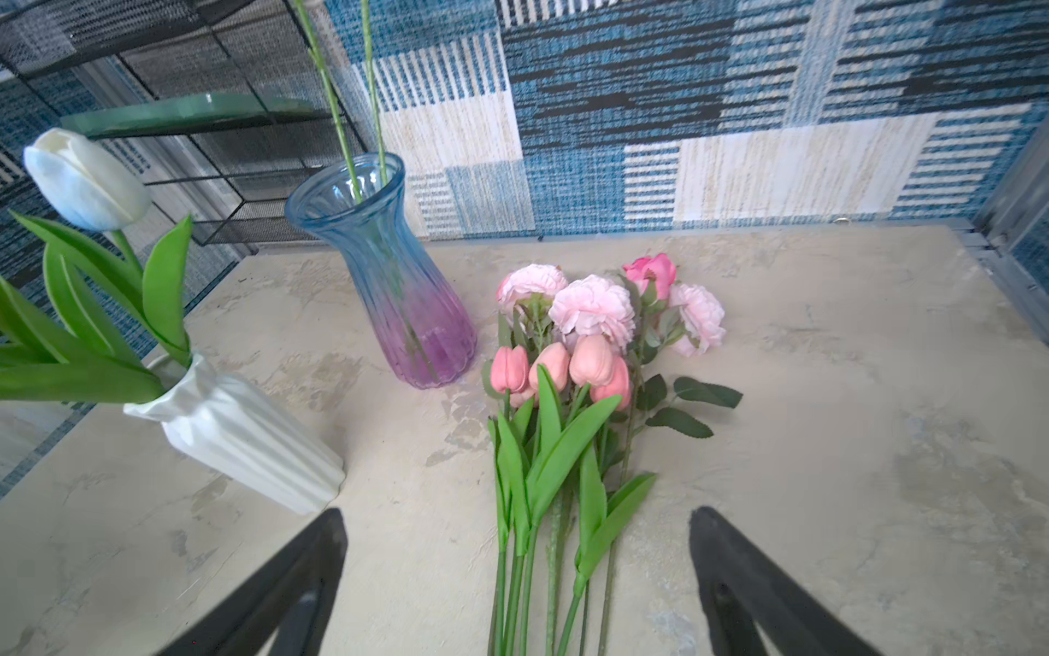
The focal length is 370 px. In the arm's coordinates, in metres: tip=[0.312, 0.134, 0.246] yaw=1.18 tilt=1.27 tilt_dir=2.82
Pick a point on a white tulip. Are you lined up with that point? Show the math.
White tulip: pixel (89, 187)
Spot straight below the gripper: below the image
Error right in the image ≈ -0.200 m
Error up in the image ≈ 0.136 m
Image right, in the arm's axes = (cos(yaw), sin(yaw)) = (cos(1.18), sin(1.18)) = (0.381, 0.925)
Image up, in the arm's axes = (-sin(yaw), cos(yaw)) = (-0.925, 0.381)
Move = error right × image right + error up × image up = -0.200 × (0.381, 0.925) + 0.136 × (-0.925, 0.381) = (-0.202, -0.133) m
New position = tip + move = (0.312, 0.134) + (-0.202, -0.133) = (0.110, 0.001) m
Length of the move = √((-0.202)² + (-0.133)²) = 0.242 m
Lined up (within 0.02 m)? 0.242 ≥ 0.02, so no
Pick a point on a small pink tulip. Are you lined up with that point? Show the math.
Small pink tulip: pixel (591, 367)
Spot straight below the gripper: below the image
Error right in the image ≈ 0.030 m
Error up in the image ≈ 0.168 m
Image right, in the arm's axes = (cos(yaw), sin(yaw)) = (cos(1.18), sin(1.18)) = (0.381, 0.925)
Image up, in the arm's axes = (-sin(yaw), cos(yaw)) = (-0.925, 0.381)
Move = error right × image right + error up × image up = 0.030 × (0.381, 0.925) + 0.168 × (-0.925, 0.381) = (-0.144, 0.092) m
New position = tip + move = (0.312, 0.134) + (-0.144, 0.092) = (0.168, 0.226) m
Length of the move = √((-0.144)² + 0.092²) = 0.171 m
Lined up (within 0.02 m)? 0.171 ≥ 0.02, so no
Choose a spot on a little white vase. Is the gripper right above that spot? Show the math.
Little white vase: pixel (220, 420)
Spot straight below the gripper: below the image
Error right in the image ≈ -0.242 m
Error up in the image ≈ 0.113 m
Image right, in the arm's axes = (cos(yaw), sin(yaw)) = (cos(1.18), sin(1.18)) = (0.381, 0.925)
Image up, in the arm's axes = (-sin(yaw), cos(yaw)) = (-0.925, 0.381)
Move = error right × image right + error up × image up = -0.242 × (0.381, 0.925) + 0.113 × (-0.925, 0.381) = (-0.197, -0.181) m
New position = tip + move = (0.312, 0.134) + (-0.197, -0.181) = (0.115, -0.047) m
Length of the move = √((-0.197)² + (-0.181)²) = 0.268 m
Lined up (within 0.02 m)? 0.268 ≥ 0.02, so no
